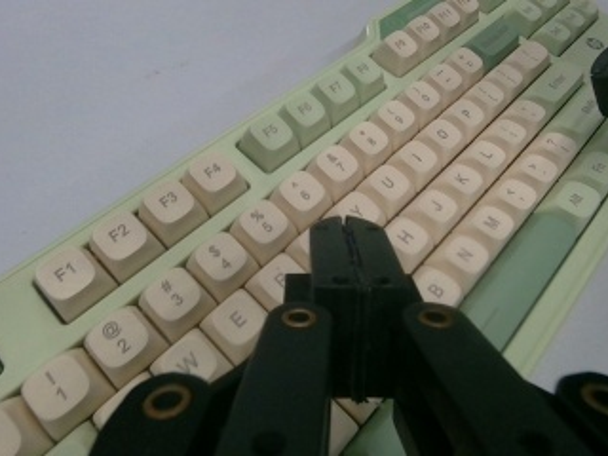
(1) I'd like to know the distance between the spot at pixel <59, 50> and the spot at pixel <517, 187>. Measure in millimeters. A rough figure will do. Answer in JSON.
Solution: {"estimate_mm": 257}
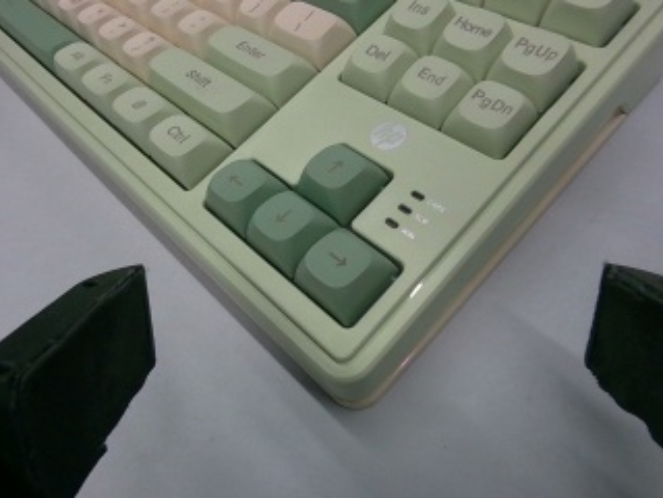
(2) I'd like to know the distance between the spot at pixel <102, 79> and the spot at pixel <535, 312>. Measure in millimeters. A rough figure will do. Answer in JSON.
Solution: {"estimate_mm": 158}
